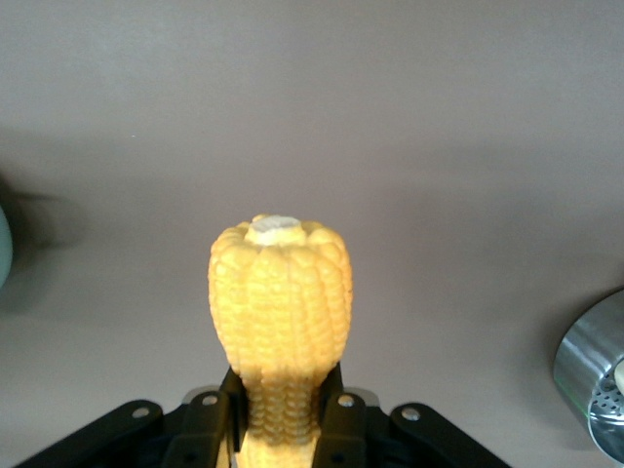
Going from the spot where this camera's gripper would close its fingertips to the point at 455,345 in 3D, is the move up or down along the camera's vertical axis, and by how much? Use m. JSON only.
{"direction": "down", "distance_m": 0.090}

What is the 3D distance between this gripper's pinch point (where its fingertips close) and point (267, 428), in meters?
0.035

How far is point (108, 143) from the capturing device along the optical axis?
0.431m

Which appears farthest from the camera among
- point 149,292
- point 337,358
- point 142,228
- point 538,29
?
point 149,292

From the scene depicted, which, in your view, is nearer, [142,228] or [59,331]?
[142,228]

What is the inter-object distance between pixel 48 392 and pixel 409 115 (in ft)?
2.140

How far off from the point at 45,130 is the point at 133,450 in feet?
1.489

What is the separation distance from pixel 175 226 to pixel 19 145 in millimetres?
198

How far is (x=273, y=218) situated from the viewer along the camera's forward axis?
13.0 cm

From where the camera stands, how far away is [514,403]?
0.542 metres

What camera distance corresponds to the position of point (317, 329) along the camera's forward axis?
119mm

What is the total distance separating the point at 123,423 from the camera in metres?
0.105

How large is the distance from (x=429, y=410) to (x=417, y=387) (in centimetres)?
47.4

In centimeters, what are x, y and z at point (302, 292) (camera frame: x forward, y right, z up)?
(11.5, -0.4, -1.7)

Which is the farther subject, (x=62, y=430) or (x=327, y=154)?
(x=62, y=430)

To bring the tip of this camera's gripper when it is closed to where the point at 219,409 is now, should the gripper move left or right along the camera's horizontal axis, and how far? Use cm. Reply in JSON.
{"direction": "left", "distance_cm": 1.8}

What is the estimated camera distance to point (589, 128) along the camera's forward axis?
40.3 cm

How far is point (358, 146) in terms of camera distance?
0.421 meters

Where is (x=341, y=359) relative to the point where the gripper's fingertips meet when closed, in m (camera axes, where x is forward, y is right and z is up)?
(0.363, 0.049, -0.113)

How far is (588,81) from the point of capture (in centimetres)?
38.6

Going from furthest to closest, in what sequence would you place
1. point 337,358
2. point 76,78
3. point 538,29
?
point 76,78 > point 538,29 > point 337,358

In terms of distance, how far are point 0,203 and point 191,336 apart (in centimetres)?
29.0

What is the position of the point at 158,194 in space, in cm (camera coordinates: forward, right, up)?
(45.1, -18.7, 4.9)

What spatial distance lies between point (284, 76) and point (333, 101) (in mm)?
59

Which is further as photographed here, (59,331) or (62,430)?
(62,430)

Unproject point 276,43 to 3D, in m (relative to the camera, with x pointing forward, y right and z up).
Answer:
(0.386, -0.039, 0.198)

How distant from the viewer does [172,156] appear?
433 millimetres
